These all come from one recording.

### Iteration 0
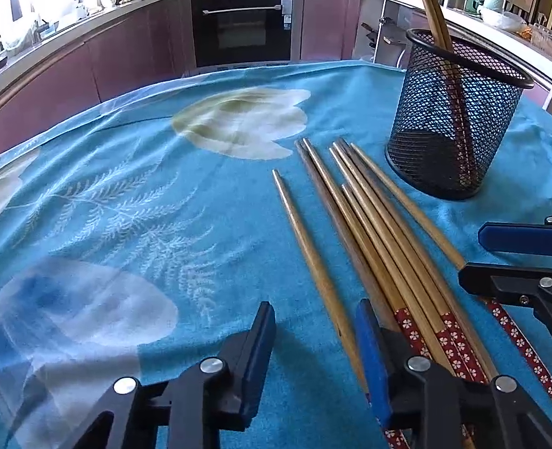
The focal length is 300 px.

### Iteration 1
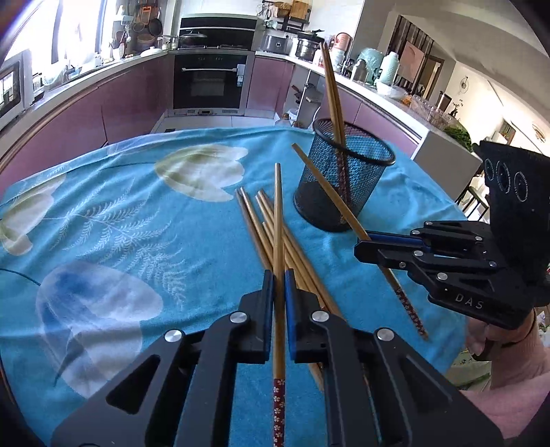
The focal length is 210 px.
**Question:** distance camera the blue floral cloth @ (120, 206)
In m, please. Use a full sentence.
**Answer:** Relative to the camera, the blue floral cloth @ (120, 206) sits at a depth of 0.186 m.

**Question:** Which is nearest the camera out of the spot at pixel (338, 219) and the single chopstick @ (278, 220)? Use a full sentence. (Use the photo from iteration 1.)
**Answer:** Comparing the spot at pixel (338, 219) and the single chopstick @ (278, 220), the smaller distance from the camera belongs to the single chopstick @ (278, 220).

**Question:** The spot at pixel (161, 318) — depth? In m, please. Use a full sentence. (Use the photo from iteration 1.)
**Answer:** The spot at pixel (161, 318) is at a depth of 0.131 m.

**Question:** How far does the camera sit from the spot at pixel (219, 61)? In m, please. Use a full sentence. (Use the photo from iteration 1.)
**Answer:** In camera coordinates, the spot at pixel (219, 61) has a depth of 1.625 m.

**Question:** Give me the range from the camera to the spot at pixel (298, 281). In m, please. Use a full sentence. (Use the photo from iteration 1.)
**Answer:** Looking through the camera, the spot at pixel (298, 281) is about 0.174 m away.

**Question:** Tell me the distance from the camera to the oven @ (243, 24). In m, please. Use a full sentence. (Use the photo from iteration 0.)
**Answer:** Looking through the camera, the oven @ (243, 24) is about 1.854 m away.

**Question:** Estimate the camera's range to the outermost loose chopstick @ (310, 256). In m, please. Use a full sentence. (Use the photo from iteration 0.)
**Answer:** In camera coordinates, the outermost loose chopstick @ (310, 256) has a depth of 0.151 m.

